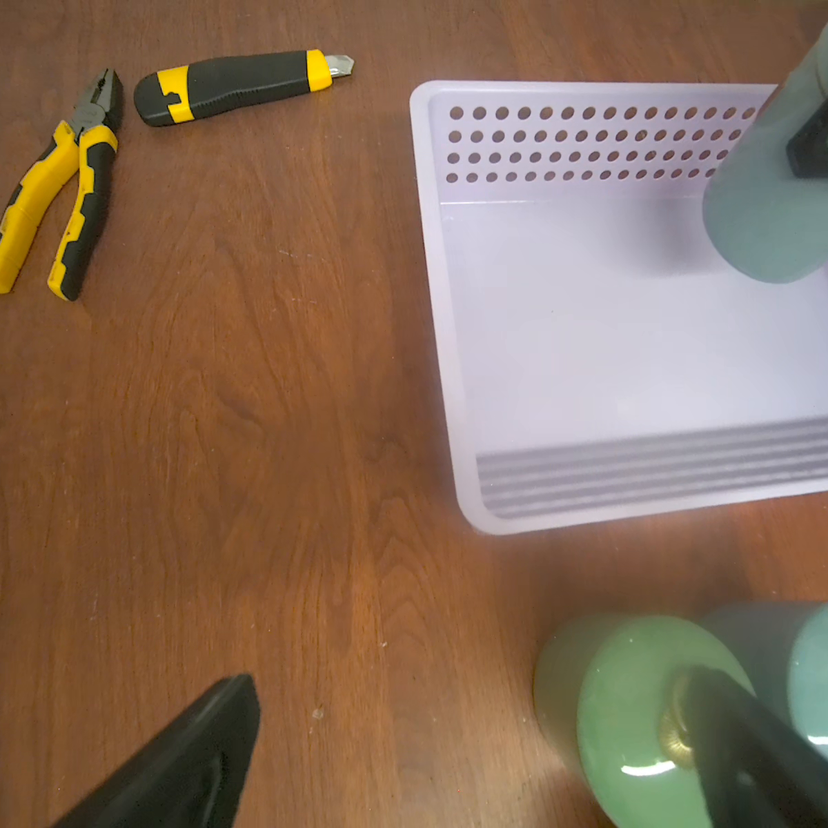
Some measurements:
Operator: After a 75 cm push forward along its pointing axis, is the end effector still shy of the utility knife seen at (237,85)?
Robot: no
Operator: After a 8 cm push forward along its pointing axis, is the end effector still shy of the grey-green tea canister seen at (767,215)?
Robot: yes
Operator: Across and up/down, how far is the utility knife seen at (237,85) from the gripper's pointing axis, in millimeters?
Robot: left by 177 mm, then up by 143 mm
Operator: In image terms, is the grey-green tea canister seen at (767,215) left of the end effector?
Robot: no
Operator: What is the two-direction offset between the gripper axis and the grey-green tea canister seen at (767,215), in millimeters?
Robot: right by 145 mm, then up by 71 mm
